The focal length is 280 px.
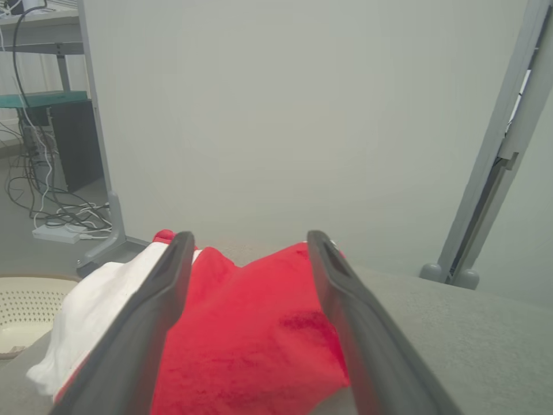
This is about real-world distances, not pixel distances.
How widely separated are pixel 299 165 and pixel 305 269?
0.482 m

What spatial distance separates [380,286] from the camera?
0.353m

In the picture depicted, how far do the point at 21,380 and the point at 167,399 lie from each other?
0.582 feet

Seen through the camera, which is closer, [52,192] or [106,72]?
[106,72]

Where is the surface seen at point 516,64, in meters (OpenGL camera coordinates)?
(0.402, 0.239, -0.489)

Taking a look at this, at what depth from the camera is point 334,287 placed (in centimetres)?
7.8

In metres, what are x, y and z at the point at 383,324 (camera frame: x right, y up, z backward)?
(0.025, -0.027, -0.066)

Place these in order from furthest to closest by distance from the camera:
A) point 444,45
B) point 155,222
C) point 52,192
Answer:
point 52,192 → point 155,222 → point 444,45

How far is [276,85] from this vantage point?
621mm

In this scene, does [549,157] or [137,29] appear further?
[137,29]

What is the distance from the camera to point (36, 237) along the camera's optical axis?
3.633ft

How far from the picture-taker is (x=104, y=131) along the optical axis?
0.824 metres

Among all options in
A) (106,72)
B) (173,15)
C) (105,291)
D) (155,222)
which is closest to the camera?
(105,291)

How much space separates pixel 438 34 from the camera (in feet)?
1.663

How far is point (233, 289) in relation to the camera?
0.620 ft

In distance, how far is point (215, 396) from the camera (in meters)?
0.134

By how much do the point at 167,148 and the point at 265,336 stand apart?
72.7 centimetres

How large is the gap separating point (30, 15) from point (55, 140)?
2.245 ft

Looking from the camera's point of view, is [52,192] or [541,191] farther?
[52,192]

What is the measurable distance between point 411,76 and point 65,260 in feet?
3.972

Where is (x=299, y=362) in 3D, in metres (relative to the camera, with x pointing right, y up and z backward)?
(0.013, -0.086, -0.154)

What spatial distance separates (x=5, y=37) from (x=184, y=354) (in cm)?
131.6

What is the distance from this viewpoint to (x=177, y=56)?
0.670 m
